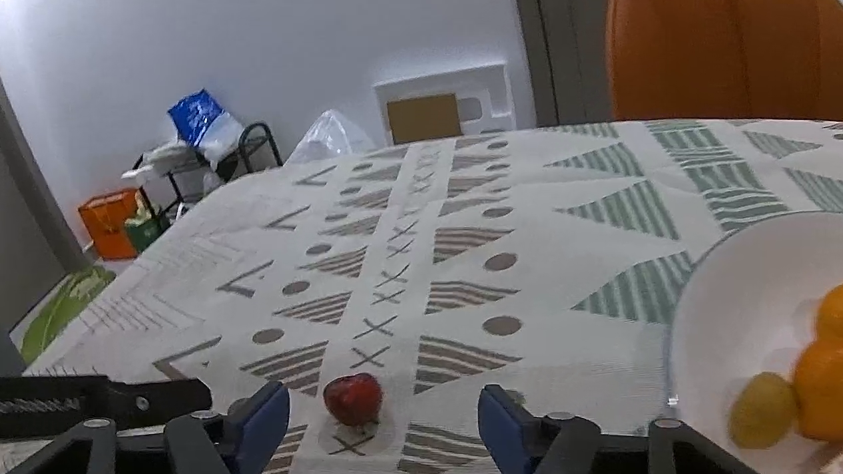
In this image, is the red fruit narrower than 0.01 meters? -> No.
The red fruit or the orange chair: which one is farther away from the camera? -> The orange chair.
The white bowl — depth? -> About 0.169 meters.
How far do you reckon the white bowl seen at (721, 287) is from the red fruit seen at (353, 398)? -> About 0.161 meters.
